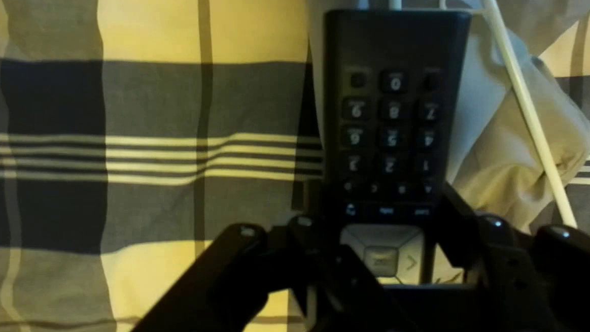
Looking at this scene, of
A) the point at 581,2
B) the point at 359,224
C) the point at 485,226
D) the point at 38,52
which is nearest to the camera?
the point at 485,226

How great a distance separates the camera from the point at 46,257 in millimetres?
326

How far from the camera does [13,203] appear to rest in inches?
12.50

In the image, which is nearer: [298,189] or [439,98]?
[439,98]

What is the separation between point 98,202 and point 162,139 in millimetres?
77

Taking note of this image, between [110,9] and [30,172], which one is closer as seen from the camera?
[110,9]

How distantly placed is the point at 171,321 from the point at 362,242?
0.270 feet

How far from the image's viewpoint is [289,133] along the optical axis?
0.308 metres

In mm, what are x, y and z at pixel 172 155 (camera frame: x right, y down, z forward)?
(-101, -9, 309)

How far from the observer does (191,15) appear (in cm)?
29.0

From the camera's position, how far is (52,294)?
0.333 meters

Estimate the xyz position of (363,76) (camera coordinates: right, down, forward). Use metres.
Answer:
(0.023, -0.030, 0.125)

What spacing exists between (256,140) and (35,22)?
190 mm

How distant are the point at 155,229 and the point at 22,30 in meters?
0.185

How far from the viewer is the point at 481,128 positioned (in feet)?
0.730

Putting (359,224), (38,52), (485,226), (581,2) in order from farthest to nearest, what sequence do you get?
(38,52) → (581,2) → (359,224) → (485,226)

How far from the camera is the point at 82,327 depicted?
34.2 cm

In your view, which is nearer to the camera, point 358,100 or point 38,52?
point 358,100

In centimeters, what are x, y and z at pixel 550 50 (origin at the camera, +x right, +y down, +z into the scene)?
(20.8, -9.4, 29.7)

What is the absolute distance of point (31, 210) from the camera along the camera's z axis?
1.044 ft

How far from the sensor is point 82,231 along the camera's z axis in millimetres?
321

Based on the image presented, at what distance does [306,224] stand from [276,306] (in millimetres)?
255

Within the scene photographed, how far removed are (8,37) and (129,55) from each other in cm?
9.1
